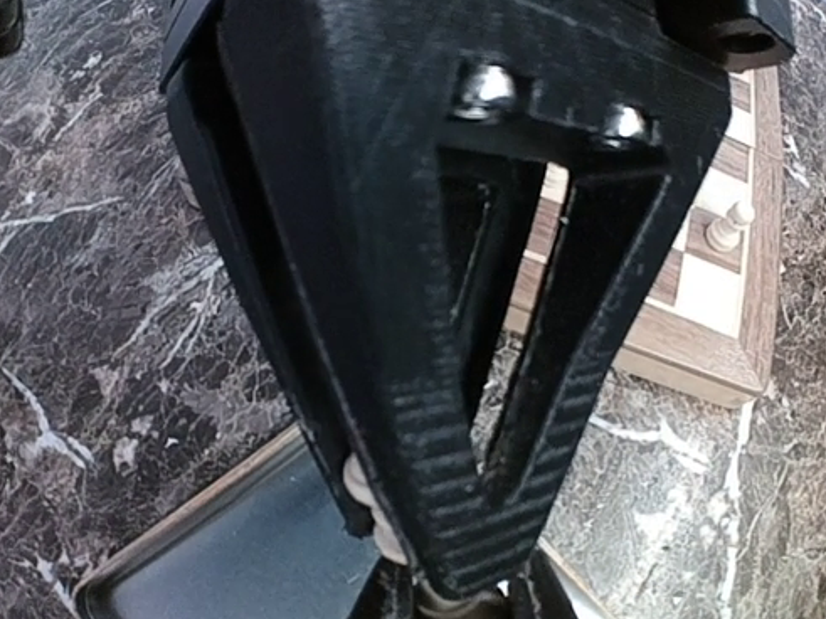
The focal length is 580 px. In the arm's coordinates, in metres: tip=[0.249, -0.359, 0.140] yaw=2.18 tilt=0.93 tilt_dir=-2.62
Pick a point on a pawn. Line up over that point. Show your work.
Pawn: pixel (724, 234)
Going straight down, the gripper lands at: (463, 577)
Offset right in the picture: about 0.141 m
Offset up in the picture: about 0.143 m
Picture right, in the arm's axes = (cos(yaw), sin(yaw)) = (cos(2.18), sin(2.18)) = (-0.572, 0.820)
Picture up, in the arm's axes = (-sin(yaw), cos(yaw)) = (-0.820, -0.572)
Move = offset right * picture right + offset up * picture up = 0.141 * (-0.572, 0.820) + 0.143 * (-0.820, -0.572) = (-0.198, 0.034) m
Target = tip + move = (0.249, -0.359) + (-0.198, 0.034) = (0.051, -0.325) m
Length of the move = sqrt((-0.198)^2 + 0.034^2) = 0.201 m
Lined up before moving (within 0.02 m)? 0.201 >= 0.02, so no
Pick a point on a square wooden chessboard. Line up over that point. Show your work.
Square wooden chessboard: pixel (702, 337)
Going straight down, the gripper lands at: (463, 577)
Offset right in the picture: about 0.118 m
Offset up in the picture: about 0.091 m
Picture right, in the arm's axes = (cos(yaw), sin(yaw)) = (cos(2.18), sin(2.18)) = (-0.572, 0.820)
Picture up, in the arm's axes = (-sin(yaw), cos(yaw)) = (-0.820, -0.572)
Move = offset right * picture right + offset up * picture up = 0.118 * (-0.572, 0.820) + 0.091 * (-0.820, -0.572) = (-0.142, 0.045) m
Target = tip + move = (0.249, -0.359) + (-0.142, 0.045) = (0.107, -0.314) m
Length of the move = sqrt((-0.142)^2 + 0.045^2) = 0.149 m
Lined up before moving (within 0.02 m)? 0.149 >= 0.02, so no
